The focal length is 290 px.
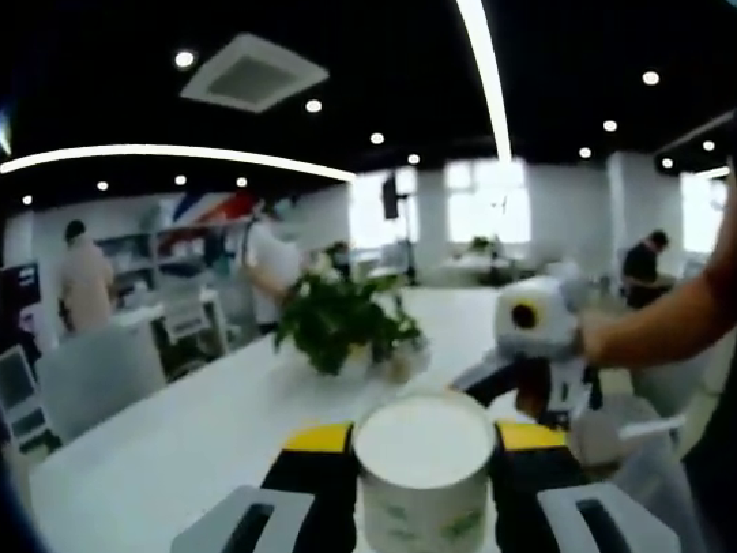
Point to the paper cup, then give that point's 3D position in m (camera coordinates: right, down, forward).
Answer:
(425, 481), at (0.015, 0.062, 0.071)

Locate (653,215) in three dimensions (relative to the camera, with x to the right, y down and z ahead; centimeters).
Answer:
(432.4, -111.0, 280.1)

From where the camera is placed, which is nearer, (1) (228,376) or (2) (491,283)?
(1) (228,376)

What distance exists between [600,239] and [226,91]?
566.8 centimetres

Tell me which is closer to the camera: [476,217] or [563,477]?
[563,477]

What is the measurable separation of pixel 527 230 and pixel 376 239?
2.938 m

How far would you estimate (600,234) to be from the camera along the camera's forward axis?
388.2 cm

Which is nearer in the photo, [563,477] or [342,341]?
[563,477]

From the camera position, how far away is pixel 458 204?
520.1cm

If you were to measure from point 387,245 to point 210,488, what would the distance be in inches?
216.98

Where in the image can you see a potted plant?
[343, 320]

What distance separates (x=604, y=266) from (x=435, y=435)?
219.65 inches

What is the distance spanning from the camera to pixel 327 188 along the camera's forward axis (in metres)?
6.281

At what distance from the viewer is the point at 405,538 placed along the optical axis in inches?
3.07

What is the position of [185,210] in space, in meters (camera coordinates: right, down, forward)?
(-3.505, -1.296, 4.624)

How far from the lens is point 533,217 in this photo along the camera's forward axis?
4.526m

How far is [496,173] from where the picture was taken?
187.92 inches

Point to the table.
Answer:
(180, 441)

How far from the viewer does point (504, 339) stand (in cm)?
23.7

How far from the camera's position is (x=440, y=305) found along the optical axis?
5.022 ft
